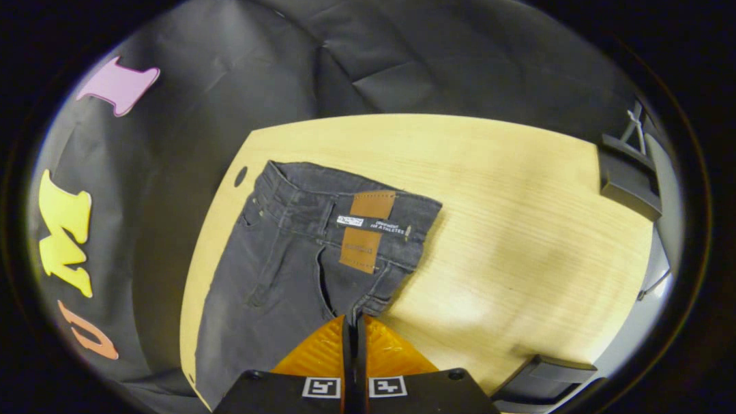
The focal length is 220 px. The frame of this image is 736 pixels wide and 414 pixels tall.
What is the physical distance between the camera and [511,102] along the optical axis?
58.5 cm

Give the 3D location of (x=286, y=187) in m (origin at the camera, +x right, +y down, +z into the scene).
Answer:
(-0.088, -0.025, 0.225)

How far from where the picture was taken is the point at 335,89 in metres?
0.66

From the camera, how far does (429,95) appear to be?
27.75 inches

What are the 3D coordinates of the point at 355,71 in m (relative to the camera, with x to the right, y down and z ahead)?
(-0.032, -0.550, 0.644)

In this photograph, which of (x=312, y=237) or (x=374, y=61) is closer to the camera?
(x=312, y=237)

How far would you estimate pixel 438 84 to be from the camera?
64.9cm

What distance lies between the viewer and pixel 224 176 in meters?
0.47

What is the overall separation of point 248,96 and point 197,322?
25.67 inches

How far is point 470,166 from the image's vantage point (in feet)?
0.42

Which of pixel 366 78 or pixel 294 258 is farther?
pixel 366 78

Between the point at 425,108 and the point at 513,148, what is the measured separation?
2.542 ft

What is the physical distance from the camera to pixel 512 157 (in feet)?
0.37

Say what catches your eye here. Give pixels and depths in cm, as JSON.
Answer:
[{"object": "waistband", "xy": [325, 197], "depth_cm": 18.1}]

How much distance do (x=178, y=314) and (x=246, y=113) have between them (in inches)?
26.96

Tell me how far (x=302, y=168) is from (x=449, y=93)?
0.73 metres

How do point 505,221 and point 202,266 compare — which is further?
point 202,266

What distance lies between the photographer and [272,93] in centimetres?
50.3
